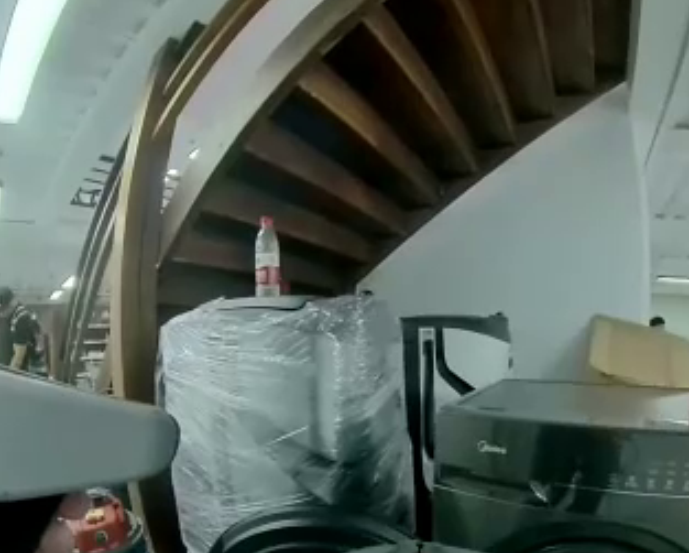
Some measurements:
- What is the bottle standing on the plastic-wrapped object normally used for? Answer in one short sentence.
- It is normally used to hold a drink such as water.
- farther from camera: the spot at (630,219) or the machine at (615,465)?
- the spot at (630,219)
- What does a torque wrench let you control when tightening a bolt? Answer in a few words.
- How tightly it is turned
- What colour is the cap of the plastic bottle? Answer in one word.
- Red
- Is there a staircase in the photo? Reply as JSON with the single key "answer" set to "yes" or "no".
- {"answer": "yes"}
